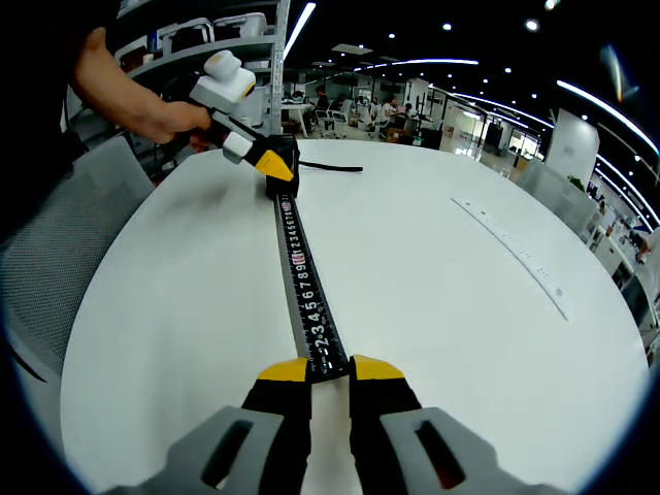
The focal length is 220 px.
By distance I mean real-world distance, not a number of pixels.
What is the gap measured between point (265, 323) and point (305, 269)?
55 mm

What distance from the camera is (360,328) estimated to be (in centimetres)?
15.7

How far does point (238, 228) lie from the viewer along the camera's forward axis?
0.785 feet

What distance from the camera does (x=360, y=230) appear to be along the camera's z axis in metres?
0.25

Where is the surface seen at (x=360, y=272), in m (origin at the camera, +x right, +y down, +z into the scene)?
(0.025, 0.017, 0.201)

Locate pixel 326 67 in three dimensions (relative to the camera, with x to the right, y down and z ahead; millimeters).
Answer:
(-204, -5152, 4363)

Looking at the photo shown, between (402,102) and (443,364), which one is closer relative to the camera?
(443,364)

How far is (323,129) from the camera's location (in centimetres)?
421.0

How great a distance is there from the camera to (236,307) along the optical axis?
0.524 feet

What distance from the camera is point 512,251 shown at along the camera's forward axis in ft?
0.84

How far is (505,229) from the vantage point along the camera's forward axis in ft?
1.01

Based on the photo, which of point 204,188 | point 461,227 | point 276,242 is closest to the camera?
point 276,242

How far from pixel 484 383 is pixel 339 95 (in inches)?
254.37

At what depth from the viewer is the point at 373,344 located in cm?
14.7

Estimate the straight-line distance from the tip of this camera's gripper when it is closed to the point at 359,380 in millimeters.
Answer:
45

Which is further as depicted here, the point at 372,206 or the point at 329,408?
the point at 372,206

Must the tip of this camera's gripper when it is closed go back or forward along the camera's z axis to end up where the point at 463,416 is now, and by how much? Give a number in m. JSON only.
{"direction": "back", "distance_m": 0.025}

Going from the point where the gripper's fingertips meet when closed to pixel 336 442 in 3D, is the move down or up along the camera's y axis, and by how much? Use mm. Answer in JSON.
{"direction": "down", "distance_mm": 48}

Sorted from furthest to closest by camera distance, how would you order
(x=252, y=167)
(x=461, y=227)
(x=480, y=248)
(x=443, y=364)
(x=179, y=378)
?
(x=252, y=167), (x=461, y=227), (x=480, y=248), (x=443, y=364), (x=179, y=378)

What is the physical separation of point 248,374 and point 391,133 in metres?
5.02

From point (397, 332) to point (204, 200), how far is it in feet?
1.04

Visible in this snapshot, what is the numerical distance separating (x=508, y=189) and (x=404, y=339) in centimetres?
72.3

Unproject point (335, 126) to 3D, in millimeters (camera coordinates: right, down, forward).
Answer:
(43, -2953, 4405)

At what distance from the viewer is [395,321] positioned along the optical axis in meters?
0.16

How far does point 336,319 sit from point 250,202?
213 millimetres

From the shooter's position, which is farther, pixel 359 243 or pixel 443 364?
pixel 359 243

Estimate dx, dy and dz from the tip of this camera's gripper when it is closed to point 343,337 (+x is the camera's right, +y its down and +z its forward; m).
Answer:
(0.003, -0.002, 0.025)
